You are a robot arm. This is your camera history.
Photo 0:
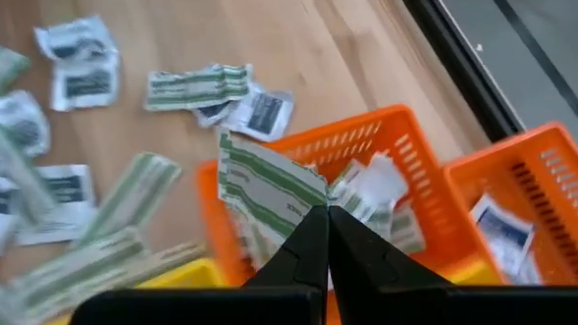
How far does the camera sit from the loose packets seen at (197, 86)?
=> Roughly 0.274 metres.
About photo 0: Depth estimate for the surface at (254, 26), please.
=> Looks like 0.308 metres.
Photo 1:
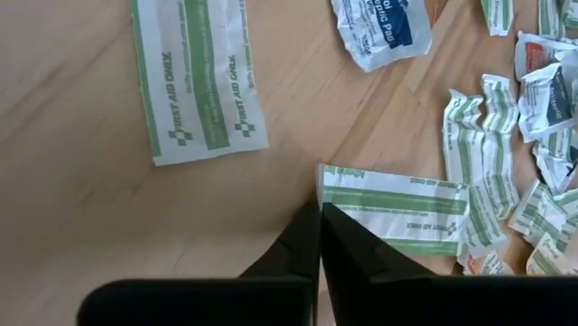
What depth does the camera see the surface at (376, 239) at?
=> 0.075 metres, roughly.
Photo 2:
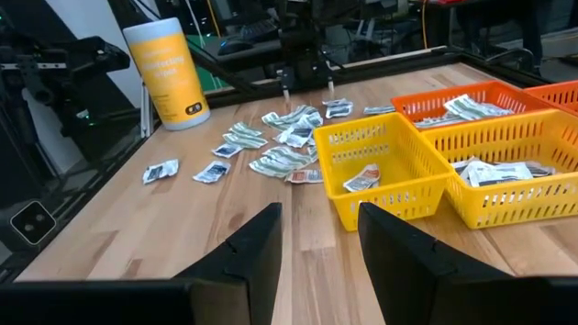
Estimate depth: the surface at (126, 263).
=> 0.322 metres, roughly.
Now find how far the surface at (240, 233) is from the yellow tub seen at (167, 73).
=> Roughly 0.596 metres in a straight line.
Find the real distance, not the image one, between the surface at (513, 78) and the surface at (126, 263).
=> About 0.675 metres.
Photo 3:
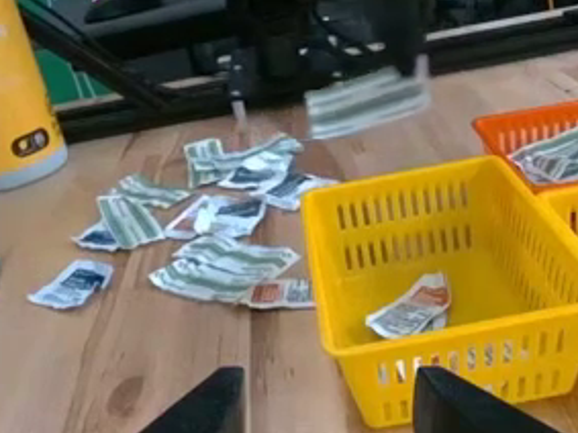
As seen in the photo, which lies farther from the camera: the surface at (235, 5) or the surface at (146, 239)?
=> My answer is the surface at (235, 5).
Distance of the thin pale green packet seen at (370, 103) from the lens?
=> Its depth is about 0.447 metres.
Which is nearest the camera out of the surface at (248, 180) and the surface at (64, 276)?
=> The surface at (64, 276), by the look of it.
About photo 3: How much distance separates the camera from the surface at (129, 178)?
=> That's 0.590 metres.
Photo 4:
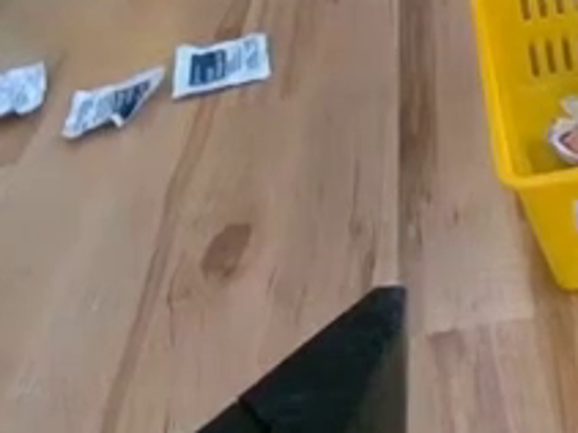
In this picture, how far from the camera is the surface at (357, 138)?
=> Approximately 0.382 metres.
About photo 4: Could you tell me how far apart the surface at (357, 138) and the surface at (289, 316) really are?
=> That's roughly 0.104 metres.
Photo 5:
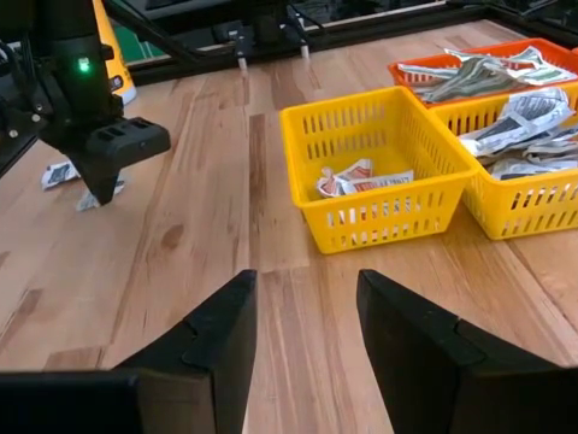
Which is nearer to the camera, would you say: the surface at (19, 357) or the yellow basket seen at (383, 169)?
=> The surface at (19, 357) is the nearer one.
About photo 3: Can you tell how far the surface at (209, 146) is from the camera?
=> Around 0.601 metres.
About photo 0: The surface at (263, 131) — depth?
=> The depth is 0.263 metres.
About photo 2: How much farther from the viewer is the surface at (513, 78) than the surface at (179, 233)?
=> I'd say 0.183 metres.
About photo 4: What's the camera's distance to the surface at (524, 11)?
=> 0.355 metres.
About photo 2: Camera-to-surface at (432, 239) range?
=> Maybe 0.074 metres.
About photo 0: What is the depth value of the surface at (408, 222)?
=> Depth: 0.232 metres.
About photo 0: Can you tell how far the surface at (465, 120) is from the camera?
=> Roughly 0.288 metres.
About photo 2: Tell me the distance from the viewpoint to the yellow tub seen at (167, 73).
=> I'd estimate 0.594 metres.
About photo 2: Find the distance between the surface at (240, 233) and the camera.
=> Roughly 0.079 metres.
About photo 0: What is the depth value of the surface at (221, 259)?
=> I'd say 0.177 metres.
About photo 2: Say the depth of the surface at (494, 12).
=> Its depth is about 2.295 metres.
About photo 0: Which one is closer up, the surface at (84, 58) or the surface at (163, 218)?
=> The nearer one is the surface at (163, 218).
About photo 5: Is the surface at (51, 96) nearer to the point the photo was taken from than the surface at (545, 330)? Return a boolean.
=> False
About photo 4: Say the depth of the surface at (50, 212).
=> Around 0.400 metres.
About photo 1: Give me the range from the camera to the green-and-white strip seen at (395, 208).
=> It's roughly 0.125 metres from the lens.
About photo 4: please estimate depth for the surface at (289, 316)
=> 0.307 metres or so.
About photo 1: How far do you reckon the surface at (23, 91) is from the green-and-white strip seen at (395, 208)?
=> Around 0.125 metres, point to point.
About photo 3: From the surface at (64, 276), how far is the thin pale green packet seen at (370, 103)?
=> ~0.239 metres
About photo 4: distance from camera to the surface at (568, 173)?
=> 0.238 metres.
